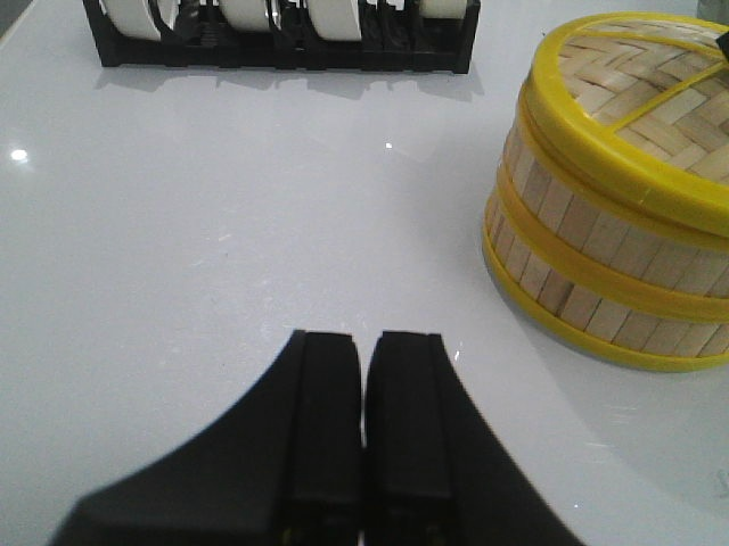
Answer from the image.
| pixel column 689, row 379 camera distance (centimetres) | 36.8 |
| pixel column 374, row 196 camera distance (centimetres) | 48.0 |
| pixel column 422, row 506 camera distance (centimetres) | 7.1 |
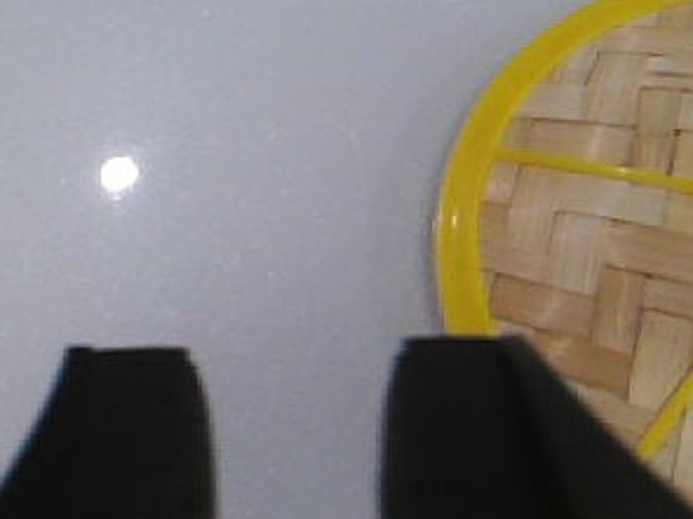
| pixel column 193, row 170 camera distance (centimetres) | 42.7 |
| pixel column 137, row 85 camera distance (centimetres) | 44.5 |
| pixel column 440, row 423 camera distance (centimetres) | 10.7 |
